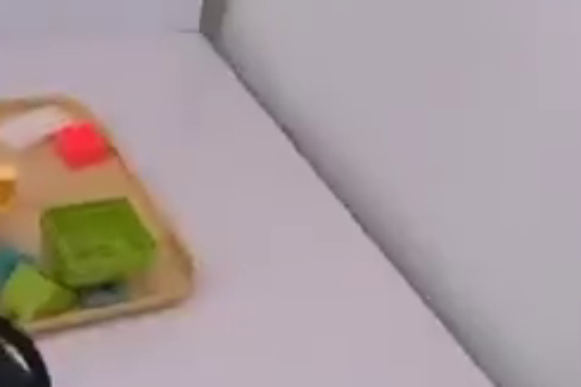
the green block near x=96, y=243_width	3 inches
